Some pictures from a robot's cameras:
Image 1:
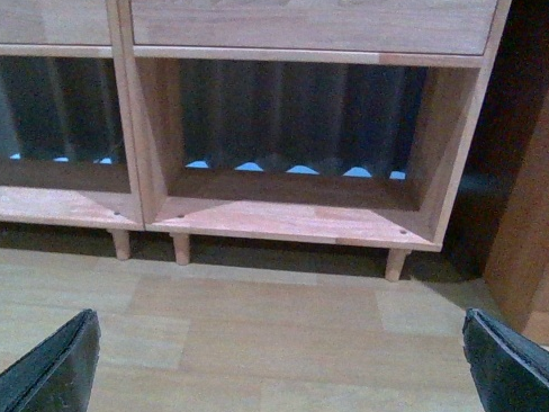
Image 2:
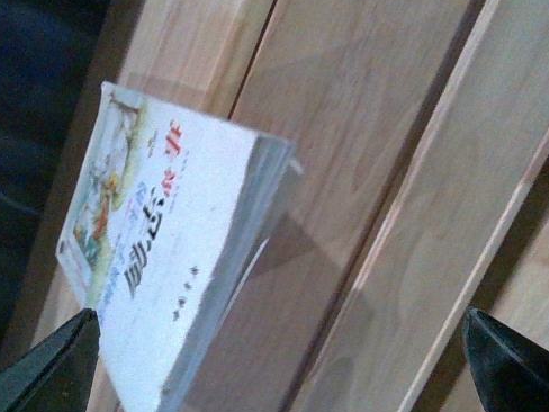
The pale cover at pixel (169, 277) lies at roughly 18.9 centimeters from the camera.
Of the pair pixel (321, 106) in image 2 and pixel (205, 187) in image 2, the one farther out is pixel (321, 106) in image 2.
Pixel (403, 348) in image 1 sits 80.3 centimeters from the camera.
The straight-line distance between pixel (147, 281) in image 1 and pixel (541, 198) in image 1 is 73.3 centimeters.
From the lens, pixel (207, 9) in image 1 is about 70.1 centimeters away.
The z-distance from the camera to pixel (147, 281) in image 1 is 90.0 centimeters.
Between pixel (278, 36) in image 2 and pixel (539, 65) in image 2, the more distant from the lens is pixel (539, 65) in image 2.
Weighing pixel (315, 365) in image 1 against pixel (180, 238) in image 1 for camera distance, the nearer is pixel (315, 365) in image 1.
